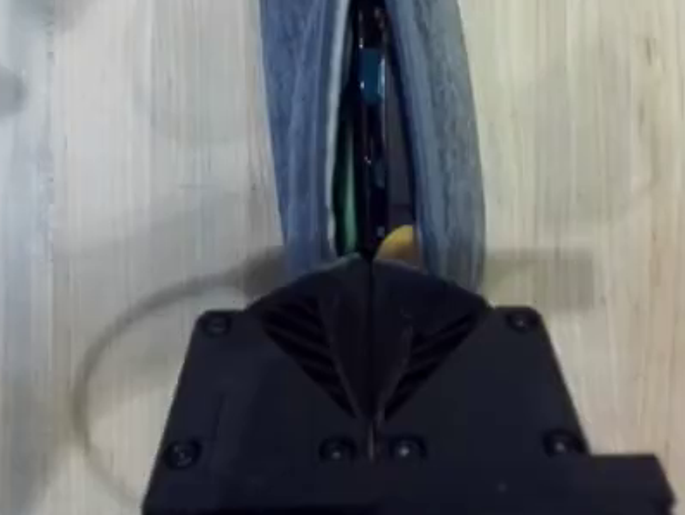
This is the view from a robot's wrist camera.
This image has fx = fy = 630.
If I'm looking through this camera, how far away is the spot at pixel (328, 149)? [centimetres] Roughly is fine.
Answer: about 21 centimetres
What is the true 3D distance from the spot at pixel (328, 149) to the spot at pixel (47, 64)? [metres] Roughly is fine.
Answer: about 0.17 metres
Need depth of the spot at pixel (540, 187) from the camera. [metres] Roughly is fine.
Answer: about 0.30 metres
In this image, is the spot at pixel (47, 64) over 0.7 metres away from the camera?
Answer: no
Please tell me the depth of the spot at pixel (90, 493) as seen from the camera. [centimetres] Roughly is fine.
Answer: about 31 centimetres
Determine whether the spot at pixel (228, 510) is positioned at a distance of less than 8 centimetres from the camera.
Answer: no
